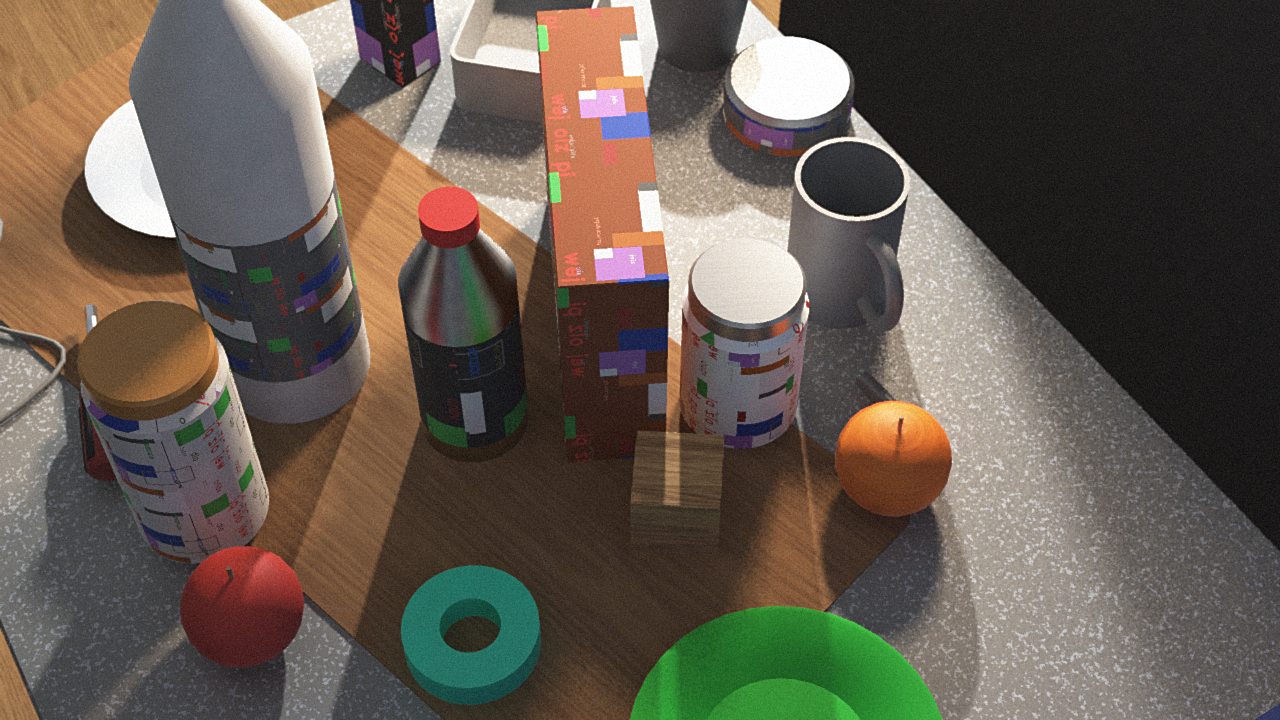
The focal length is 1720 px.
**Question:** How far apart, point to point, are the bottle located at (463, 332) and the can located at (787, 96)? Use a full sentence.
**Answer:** The distance from the bottle located at (463, 332) to the can located at (787, 96) is 33.3 cm.

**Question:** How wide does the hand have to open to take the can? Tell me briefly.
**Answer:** Measured across, the can comes to 8.3 cm.

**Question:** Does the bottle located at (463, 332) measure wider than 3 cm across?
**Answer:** yes

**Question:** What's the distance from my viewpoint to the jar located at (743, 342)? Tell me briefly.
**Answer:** The jar located at (743, 342) sits 90.8 cm from the camera.

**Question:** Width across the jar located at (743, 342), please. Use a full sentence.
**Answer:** A gripper closing on the jar located at (743, 342) needs an opening of about 6.6 cm.

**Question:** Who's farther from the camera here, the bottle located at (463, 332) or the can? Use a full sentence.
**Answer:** Of the two, the bottle located at (463, 332) and the can, the farther is the can.

